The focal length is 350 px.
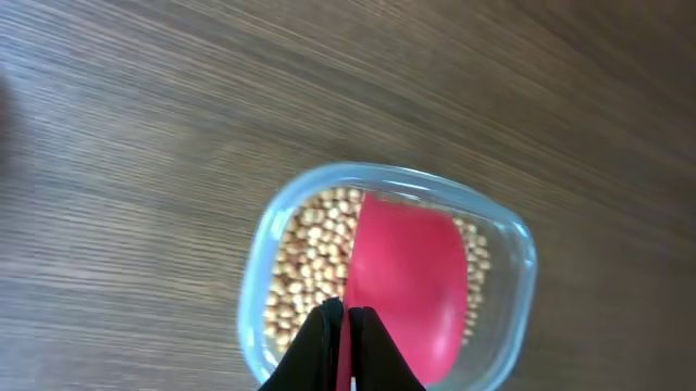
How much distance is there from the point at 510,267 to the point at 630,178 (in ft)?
0.781

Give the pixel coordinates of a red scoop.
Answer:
[408, 270]

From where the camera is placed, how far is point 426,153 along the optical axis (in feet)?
0.857

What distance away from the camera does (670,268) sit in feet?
1.261

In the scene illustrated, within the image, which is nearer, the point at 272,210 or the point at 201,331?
the point at 272,210

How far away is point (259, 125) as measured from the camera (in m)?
0.217

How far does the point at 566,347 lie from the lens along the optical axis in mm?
332

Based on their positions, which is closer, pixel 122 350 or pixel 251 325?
pixel 251 325

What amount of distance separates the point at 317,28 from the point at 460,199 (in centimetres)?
14.0

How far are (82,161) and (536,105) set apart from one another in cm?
32.8

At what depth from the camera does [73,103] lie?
0.596 ft

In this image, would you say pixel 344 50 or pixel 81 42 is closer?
pixel 81 42

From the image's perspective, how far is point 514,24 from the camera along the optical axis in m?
0.284

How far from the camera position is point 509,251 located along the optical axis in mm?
213

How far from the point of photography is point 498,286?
219mm

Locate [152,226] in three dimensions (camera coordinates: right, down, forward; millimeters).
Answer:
(-109, 18, 199)

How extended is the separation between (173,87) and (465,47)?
0.208 metres

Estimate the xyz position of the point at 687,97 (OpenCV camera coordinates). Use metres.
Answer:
(0.368, -0.105, 0.375)
